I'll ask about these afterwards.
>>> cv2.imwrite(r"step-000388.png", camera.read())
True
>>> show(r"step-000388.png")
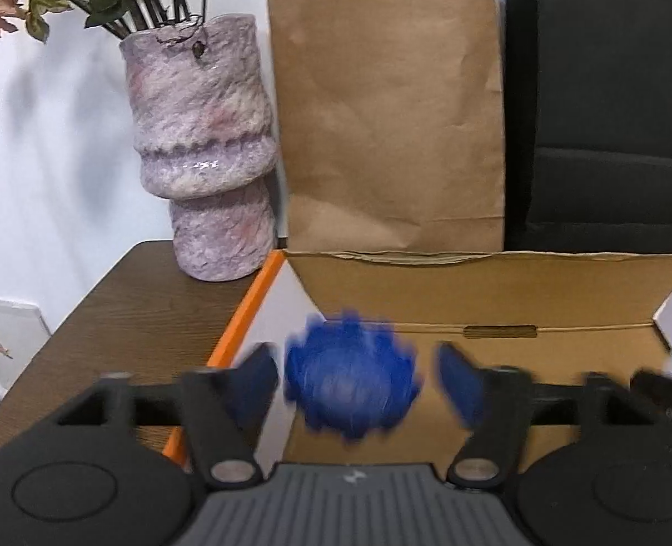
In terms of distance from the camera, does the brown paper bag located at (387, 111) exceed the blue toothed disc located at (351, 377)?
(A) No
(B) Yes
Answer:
(B)
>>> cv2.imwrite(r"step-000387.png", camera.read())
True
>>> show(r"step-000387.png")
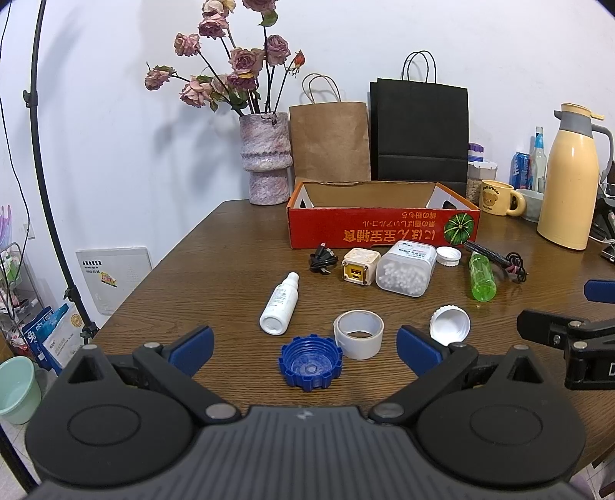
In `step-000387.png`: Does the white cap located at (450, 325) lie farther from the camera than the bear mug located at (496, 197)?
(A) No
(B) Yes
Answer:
(A)
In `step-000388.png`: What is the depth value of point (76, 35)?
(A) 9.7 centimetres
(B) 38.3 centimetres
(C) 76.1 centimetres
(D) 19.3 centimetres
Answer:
(B)
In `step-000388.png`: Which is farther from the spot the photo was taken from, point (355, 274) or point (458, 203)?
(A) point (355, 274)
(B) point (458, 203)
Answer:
(B)
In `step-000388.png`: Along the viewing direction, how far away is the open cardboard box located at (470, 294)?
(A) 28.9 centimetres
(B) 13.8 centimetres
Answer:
(A)
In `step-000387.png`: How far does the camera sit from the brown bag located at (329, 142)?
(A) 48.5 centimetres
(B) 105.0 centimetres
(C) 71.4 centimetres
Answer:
(C)
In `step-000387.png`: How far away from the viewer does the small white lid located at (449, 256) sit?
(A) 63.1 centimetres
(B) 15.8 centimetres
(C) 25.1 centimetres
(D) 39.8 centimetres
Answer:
(D)
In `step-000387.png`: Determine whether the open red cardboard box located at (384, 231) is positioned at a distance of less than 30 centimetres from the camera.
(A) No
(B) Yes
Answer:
(A)
